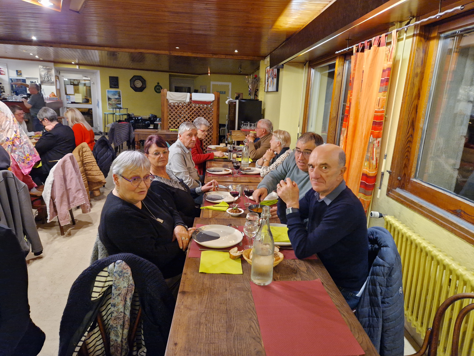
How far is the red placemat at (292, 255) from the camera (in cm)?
150.9
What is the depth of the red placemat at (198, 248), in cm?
153.0
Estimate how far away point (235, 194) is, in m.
2.23
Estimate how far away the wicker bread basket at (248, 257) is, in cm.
142.1
